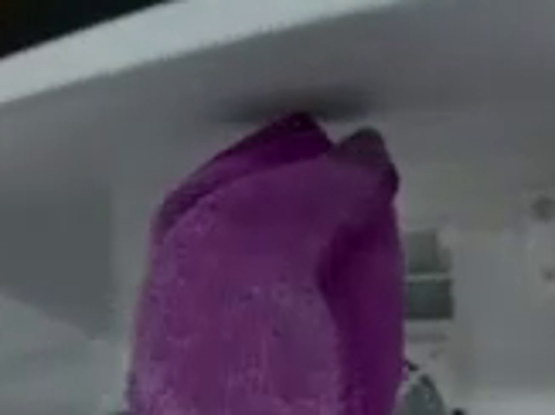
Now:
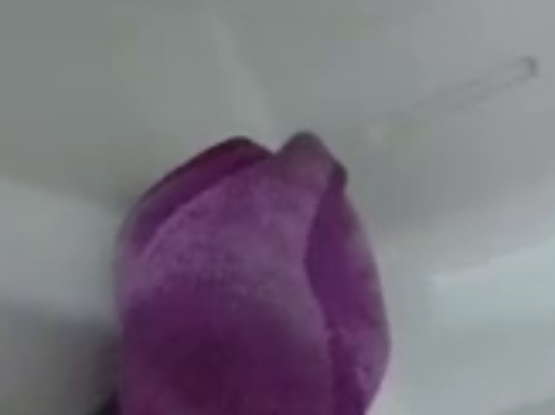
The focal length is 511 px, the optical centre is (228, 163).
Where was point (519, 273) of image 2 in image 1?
hidden
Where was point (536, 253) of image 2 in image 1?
hidden
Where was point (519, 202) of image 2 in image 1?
hidden
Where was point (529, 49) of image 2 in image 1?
hidden
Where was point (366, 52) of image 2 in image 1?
hidden
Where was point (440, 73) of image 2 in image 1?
hidden
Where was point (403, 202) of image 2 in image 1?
hidden
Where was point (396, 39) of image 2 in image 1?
hidden
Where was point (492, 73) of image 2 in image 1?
hidden
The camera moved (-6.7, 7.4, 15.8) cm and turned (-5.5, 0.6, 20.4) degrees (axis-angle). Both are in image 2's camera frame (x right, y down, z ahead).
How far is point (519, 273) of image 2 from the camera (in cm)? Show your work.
Same point in image 1: hidden, so can't triangulate
Depth ≈ 15.6 cm
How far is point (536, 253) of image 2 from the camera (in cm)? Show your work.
Same point in image 1: hidden, so can't triangulate
Depth ≈ 15.2 cm
